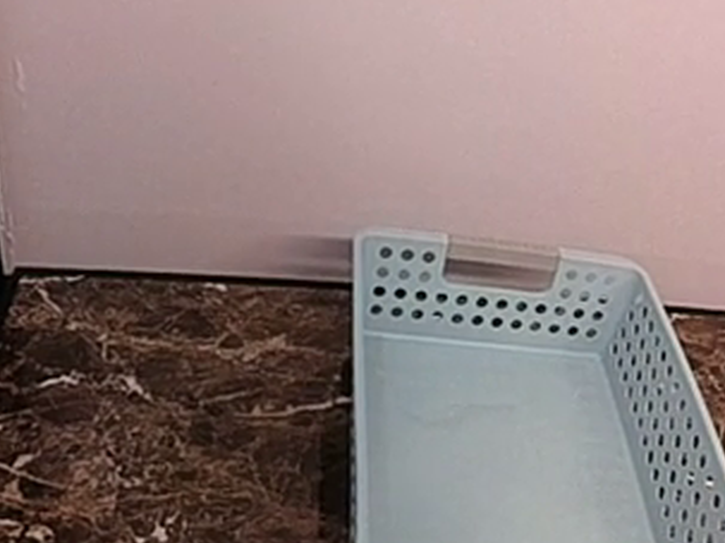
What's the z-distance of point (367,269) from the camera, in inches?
Around 22.0 inches
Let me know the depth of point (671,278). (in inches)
Around 27.3 inches
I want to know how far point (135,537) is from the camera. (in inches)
Around 16.6 inches
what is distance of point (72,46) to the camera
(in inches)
Around 20.9 inches
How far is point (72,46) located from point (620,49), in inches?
Around 15.4 inches
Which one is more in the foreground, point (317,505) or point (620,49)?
Point (317,505)
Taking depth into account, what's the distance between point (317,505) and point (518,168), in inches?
Around 12.0 inches
